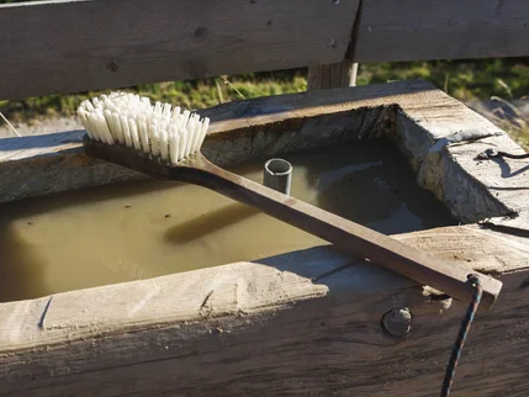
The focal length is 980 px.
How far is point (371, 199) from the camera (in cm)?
97.6
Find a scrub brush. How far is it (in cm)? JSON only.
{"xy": [184, 163], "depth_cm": 90.2}
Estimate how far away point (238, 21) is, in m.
1.098
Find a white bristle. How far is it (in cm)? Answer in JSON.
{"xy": [143, 126], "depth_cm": 88.9}
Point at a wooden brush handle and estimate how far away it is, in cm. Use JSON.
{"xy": [340, 232], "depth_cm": 79.0}
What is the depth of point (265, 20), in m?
1.103
